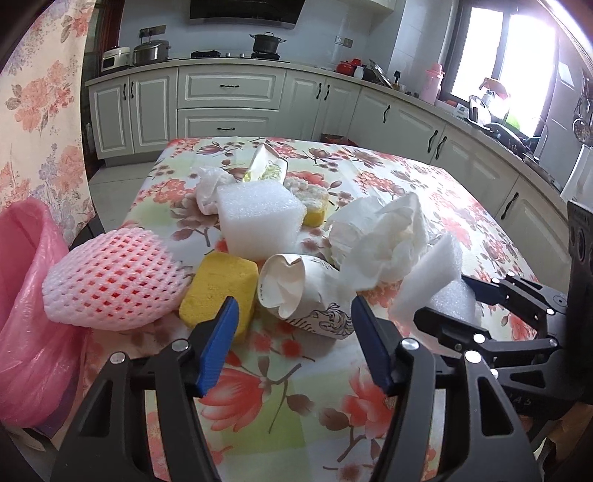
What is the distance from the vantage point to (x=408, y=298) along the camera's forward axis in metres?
0.137

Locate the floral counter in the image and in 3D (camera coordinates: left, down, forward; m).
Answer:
[258, 400], at (0.026, 0.111, 0.134)

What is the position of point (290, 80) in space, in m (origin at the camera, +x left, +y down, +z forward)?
(0.035, -1.130, 1.284)

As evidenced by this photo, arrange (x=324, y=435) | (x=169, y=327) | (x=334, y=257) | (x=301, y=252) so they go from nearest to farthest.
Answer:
(x=324, y=435) < (x=169, y=327) < (x=334, y=257) < (x=301, y=252)

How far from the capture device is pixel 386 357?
7.1cm

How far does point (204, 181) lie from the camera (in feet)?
0.760

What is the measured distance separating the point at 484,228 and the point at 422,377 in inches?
21.04

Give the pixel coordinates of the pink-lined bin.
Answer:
[25, 281]

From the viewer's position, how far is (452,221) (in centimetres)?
36.9

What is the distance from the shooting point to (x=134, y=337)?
0.465 feet

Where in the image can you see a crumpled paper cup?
[296,293]

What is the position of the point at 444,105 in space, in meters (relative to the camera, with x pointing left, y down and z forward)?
(-1.148, -1.060, 1.229)

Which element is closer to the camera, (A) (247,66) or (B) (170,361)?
(B) (170,361)

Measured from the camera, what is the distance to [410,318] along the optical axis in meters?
0.137

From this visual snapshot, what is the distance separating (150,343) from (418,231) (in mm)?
234

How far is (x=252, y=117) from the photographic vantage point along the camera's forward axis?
143.4 centimetres

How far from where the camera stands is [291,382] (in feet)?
0.487

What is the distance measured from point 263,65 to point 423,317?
1645 millimetres

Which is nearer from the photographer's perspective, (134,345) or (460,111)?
(134,345)

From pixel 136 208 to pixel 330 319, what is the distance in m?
0.264
